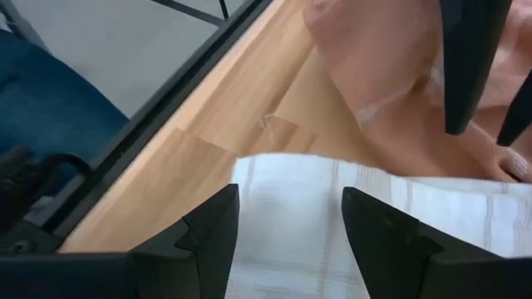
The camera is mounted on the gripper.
What is the two-direction offset between the gripper axis and the white towel near (294,262) in mm? Roughly is fine. Say it as you would aloud.
Right one millimetre, then down twenty-eight millimetres
